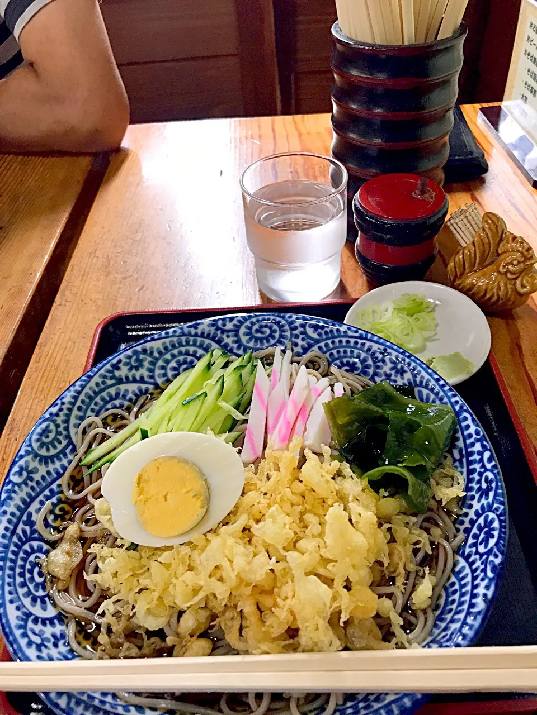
How much is the width of the red lacquer lidded container located at (x=397, y=227)?
=> Best guess: 6.5 cm.
Straight-line distance, the halved boiled egg located at (x=173, y=487) to the small white dish located at (x=449, y=317)?
=> About 18.7 cm apart.
How broad is the halved boiled egg located at (x=173, y=487)?
=> Just about 4.9 cm.
I'm trying to figure out if the halved boiled egg located at (x=173, y=487) or the red lacquer lidded container located at (x=397, y=227) is closer to the camera. Which?
=> The halved boiled egg, I think.
Does a 9 cm opening suffice to grasp the glass of water located at (x=296, y=224) across its width?
=> yes
